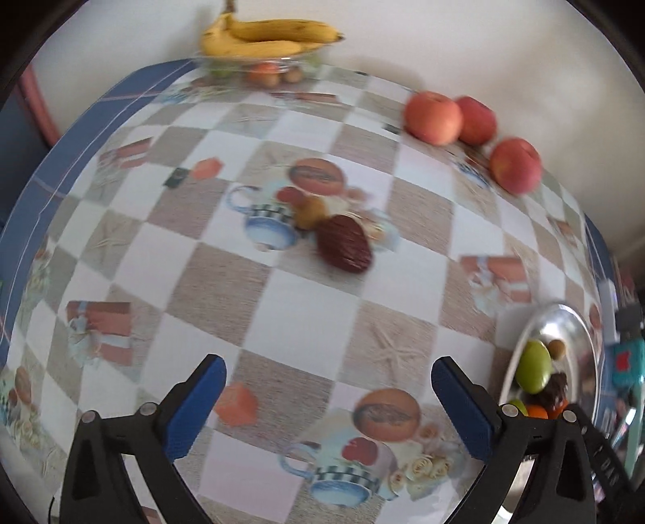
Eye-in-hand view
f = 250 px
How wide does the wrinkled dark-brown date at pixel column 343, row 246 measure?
approx. 3.3 centimeters
